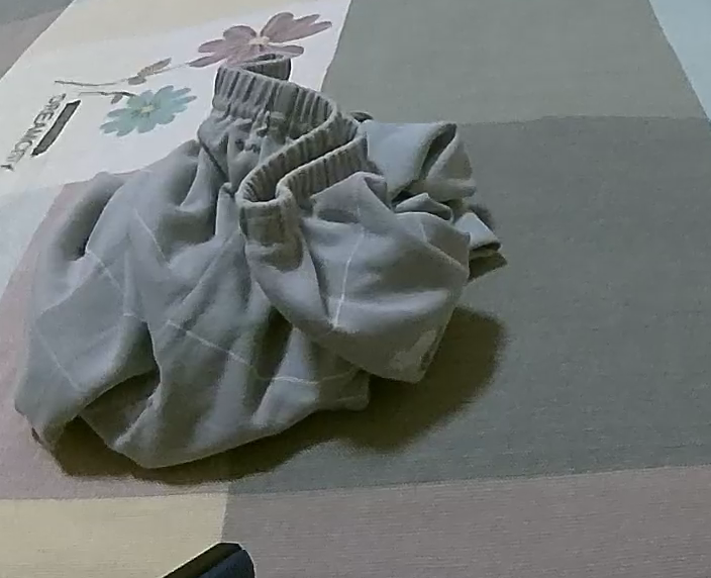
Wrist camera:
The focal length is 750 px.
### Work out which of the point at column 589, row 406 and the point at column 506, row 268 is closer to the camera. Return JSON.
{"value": "point at column 589, row 406"}

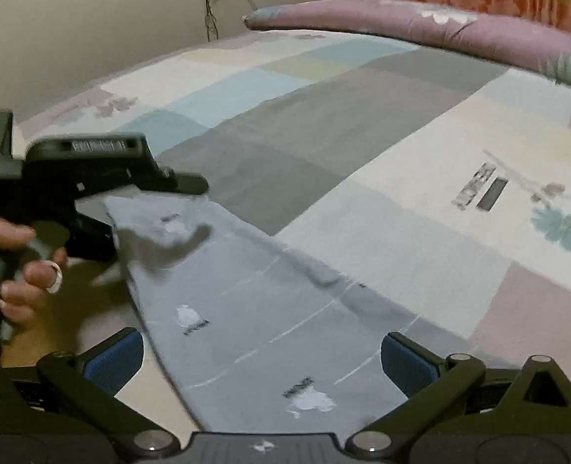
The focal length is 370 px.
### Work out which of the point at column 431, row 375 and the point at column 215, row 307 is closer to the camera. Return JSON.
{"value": "point at column 431, row 375"}

